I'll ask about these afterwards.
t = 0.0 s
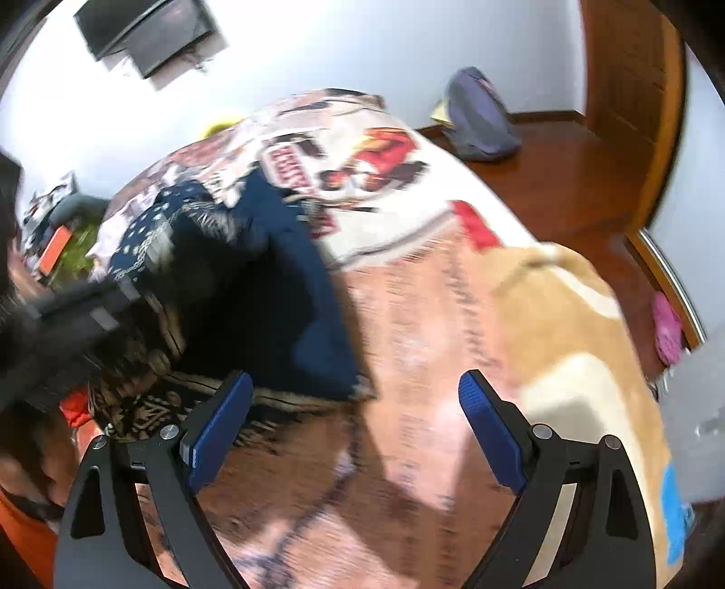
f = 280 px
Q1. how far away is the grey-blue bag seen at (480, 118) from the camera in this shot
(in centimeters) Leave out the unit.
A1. 94.9

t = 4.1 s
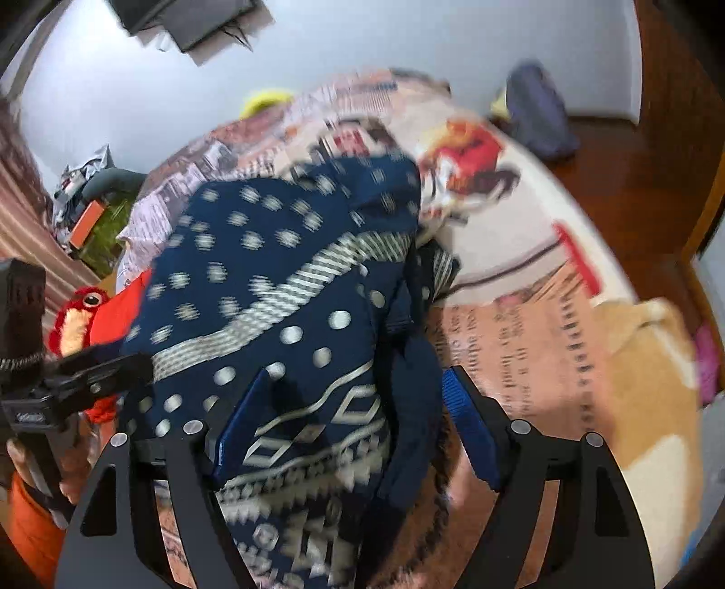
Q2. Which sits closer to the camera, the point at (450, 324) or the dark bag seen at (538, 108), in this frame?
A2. point at (450, 324)

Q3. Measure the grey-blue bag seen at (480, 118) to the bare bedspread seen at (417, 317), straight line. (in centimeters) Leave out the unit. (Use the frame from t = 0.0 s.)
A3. 122.0

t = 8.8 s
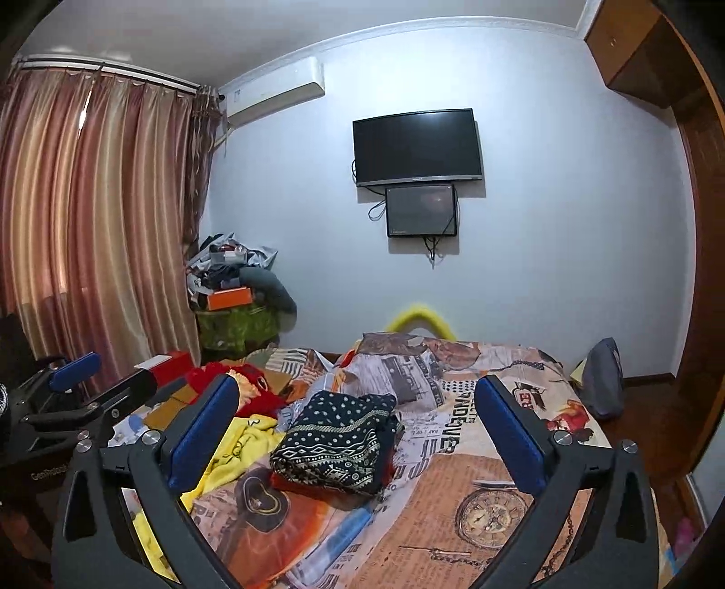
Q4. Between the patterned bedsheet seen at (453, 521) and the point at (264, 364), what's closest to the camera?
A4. patterned bedsheet seen at (453, 521)

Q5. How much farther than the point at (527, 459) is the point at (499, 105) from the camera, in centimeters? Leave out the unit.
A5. 112.1

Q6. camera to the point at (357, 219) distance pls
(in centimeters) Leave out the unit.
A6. 167.6

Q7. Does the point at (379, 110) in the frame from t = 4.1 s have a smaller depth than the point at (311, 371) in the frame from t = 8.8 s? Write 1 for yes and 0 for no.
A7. 1

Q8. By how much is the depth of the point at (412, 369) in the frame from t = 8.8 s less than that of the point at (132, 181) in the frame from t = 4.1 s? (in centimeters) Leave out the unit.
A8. 33.7

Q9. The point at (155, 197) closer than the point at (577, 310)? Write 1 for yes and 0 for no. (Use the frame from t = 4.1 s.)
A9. 0

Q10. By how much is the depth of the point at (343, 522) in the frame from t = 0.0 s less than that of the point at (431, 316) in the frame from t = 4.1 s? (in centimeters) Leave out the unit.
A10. 5.6

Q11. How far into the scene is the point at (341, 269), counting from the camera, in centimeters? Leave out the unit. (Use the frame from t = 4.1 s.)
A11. 13.9

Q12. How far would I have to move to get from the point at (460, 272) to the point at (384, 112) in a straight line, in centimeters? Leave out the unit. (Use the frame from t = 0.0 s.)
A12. 47.4

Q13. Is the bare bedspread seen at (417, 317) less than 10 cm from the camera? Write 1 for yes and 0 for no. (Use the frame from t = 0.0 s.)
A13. 0

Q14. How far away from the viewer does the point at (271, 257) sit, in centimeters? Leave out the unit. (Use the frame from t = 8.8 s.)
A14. 192.2

